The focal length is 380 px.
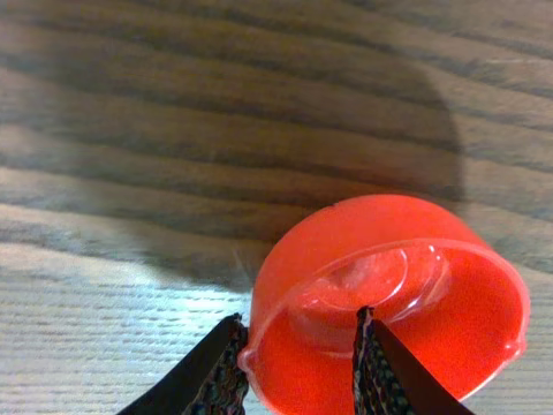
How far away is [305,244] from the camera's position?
0.261ft

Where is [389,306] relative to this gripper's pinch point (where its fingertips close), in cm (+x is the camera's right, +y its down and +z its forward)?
(2.7, -0.5, 1.2)

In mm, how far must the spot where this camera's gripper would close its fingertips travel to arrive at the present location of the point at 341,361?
21

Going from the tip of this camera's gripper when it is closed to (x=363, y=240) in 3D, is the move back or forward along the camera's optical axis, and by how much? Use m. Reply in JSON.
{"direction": "back", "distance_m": 0.023}

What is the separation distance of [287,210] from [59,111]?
59 mm

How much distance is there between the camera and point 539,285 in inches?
4.69

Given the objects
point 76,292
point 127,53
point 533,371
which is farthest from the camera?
point 533,371

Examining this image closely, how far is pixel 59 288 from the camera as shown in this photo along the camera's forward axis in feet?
0.349

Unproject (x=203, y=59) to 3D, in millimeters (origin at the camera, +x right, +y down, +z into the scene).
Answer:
(-16, -34, 87)

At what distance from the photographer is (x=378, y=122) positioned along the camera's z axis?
0.095 m

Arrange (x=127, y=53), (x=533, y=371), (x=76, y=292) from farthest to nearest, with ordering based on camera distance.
1. (x=533, y=371)
2. (x=76, y=292)
3. (x=127, y=53)

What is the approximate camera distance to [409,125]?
95mm

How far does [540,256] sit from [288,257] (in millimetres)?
90

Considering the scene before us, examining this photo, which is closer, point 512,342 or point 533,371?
point 512,342

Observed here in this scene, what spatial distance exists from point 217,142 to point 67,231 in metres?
0.045

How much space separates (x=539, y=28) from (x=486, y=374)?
0.290 feet

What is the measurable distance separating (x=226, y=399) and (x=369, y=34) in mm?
89

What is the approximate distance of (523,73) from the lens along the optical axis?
92 millimetres

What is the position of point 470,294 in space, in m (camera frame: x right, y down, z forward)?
(0.051, 0.023, 0.095)

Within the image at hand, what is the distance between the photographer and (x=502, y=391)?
13.8cm

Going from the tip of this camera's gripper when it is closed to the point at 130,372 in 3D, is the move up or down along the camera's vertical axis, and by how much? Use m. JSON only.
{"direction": "down", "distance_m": 0.018}

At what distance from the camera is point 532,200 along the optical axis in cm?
10.7

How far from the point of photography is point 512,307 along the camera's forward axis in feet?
0.276

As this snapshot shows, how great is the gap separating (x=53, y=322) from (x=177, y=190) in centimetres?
5.4

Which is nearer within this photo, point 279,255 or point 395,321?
point 279,255

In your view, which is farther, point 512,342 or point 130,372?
point 130,372

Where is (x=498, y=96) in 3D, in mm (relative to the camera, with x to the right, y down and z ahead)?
(59, -29, 94)
